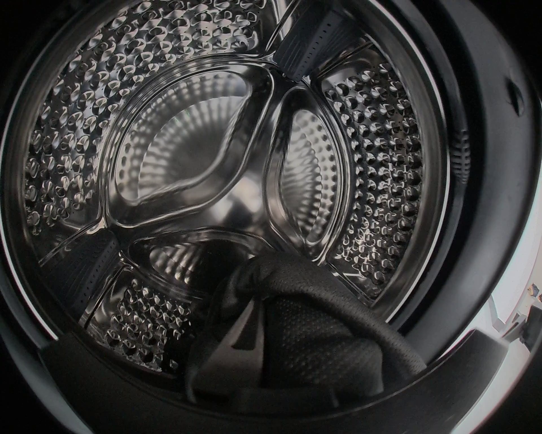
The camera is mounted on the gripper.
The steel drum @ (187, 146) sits 7.8 inches from the camera.
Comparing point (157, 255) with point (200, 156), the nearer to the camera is point (200, 156).
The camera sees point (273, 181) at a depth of 9.4 inches.
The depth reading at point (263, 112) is 8.5 inches.
